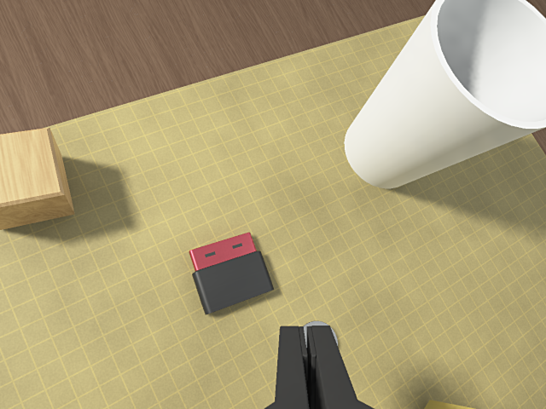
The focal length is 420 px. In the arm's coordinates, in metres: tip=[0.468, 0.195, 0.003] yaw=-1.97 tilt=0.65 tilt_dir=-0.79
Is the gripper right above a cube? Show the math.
Cube: pixel (31, 179)
Where the gripper would land if lowered straight down: (242, 352)
Error right in the image ≈ -0.097 m
Error up in the image ≈ 0.071 m
Image right, in the arm's axes = (cos(yaw), sin(yaw)) = (cos(-1.97), sin(-1.97)) = (-0.389, -0.921)
Image up, in the arm's axes = (-sin(yaw), cos(yaw)) = (0.921, -0.389)
Move = error right × image right + error up × image up = -0.097 × (-0.389, -0.921) + 0.071 × (0.921, -0.389) = (0.103, 0.062) m
Target = tip + move = (0.468, 0.195) + (0.103, 0.062) = (0.571, 0.257) m
Distance to move = √(0.103² + 0.062²) = 0.120 m
Lined up (within 0.02 m)? 0.120 ≥ 0.02, so no
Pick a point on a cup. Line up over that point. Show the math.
Cup: pixel (437, 107)
Where the gripper would land if lowered straight down: (242, 352)
Error right in the image ≈ 0.062 m
Error up in the image ≈ 0.097 m
Image right, in the arm's axes = (cos(yaw), sin(yaw)) = (cos(-1.97), sin(-1.97)) = (-0.389, -0.921)
Image up, in the arm's axes = (-sin(yaw), cos(yaw)) = (0.921, -0.389)
Move = error right × image right + error up × image up = 0.062 × (-0.389, -0.921) + 0.097 × (0.921, -0.389) = (0.065, -0.095) m
Target = tip + move = (0.468, 0.195) + (0.065, -0.095) = (0.533, 0.100) m
Distance to move = √(0.065² + (-0.095)²) = 0.115 m
Lined up already (within 0.02 m)? 0.115 ≥ 0.02, so no
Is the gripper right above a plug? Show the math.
Plug: pixel (229, 273)
Where the gripper would land if lowered straight down: (242, 352)
Error right in the image ≈ -0.010 m
Error up in the image ≈ 0.038 m
Image right, in the arm's axes = (cos(yaw), sin(yaw)) = (cos(-1.97), sin(-1.97)) = (-0.389, -0.921)
Image up, in the arm's axes = (-sin(yaw), cos(yaw)) = (0.921, -0.389)
Move = error right × image right + error up × image up = -0.010 × (-0.389, -0.921) + 0.038 × (0.921, -0.389) = (0.039, -0.006) m
Target = tip + move = (0.468, 0.195) + (0.039, -0.006) = (0.507, 0.189) m
Distance to move = √(0.039² + (-0.006)²) = 0.039 m
Lined up (within 0.02 m)? 0.039 ≥ 0.02, so no
